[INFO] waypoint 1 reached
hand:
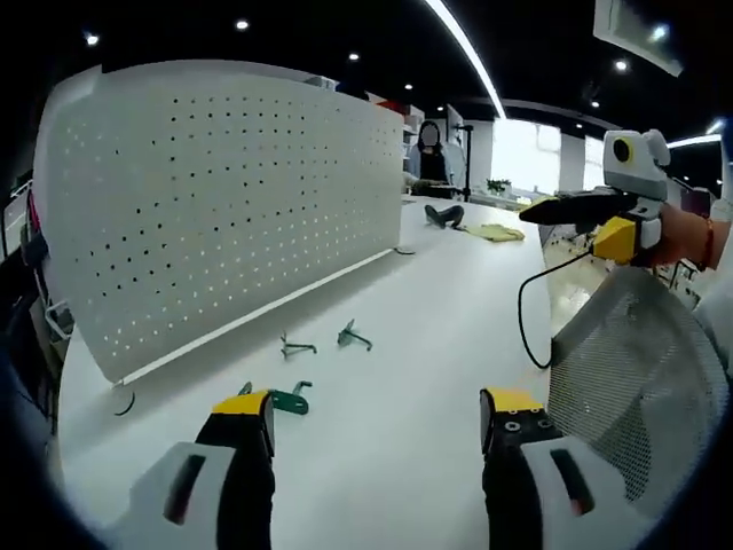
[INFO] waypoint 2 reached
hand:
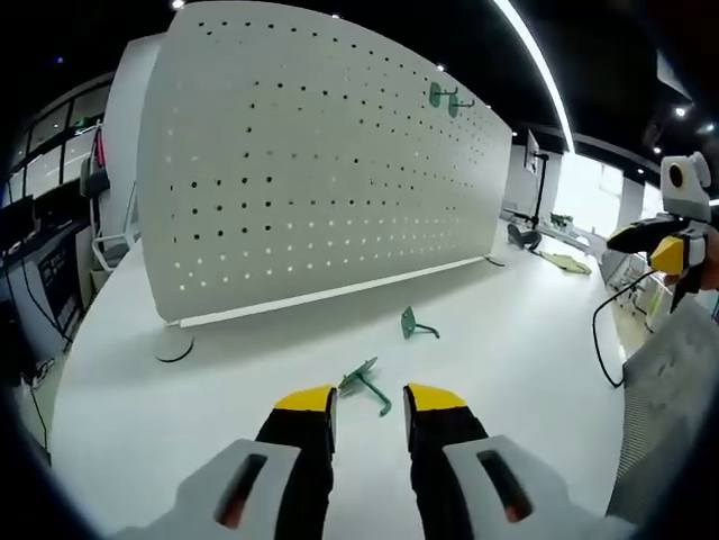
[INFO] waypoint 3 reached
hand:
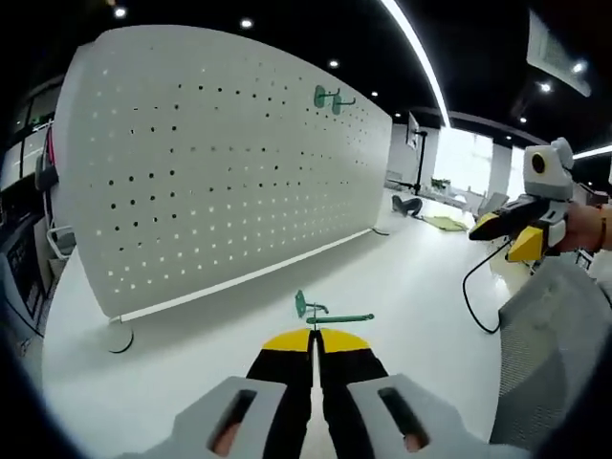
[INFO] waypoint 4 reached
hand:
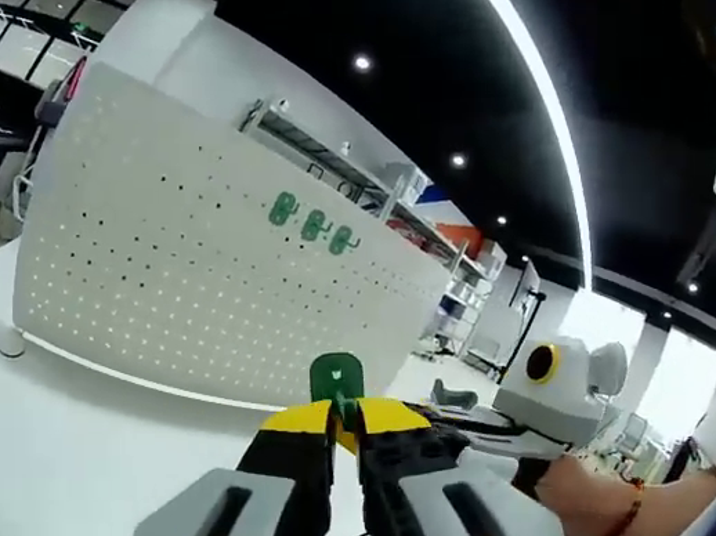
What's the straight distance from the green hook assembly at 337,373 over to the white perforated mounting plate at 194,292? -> It's about 11.2 in.
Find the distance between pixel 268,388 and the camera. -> Pixel 268,388 sits about 17.2 in away.
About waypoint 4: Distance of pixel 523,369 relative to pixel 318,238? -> Estimated: 12.3 in.
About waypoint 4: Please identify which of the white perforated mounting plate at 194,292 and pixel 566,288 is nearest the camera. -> I'd say the white perforated mounting plate at 194,292.
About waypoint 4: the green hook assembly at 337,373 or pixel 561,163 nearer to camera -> Closer: the green hook assembly at 337,373
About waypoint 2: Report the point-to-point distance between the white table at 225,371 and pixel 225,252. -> It comes to 4.7 in.
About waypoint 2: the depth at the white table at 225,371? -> Close to 6.8 in.
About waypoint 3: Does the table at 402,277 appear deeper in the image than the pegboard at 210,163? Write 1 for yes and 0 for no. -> 1
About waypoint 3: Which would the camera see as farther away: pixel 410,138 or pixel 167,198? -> Farther: pixel 410,138
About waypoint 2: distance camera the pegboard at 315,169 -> 9.3 in.
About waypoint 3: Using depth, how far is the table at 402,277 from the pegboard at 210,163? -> My estimate is 15.2 in.
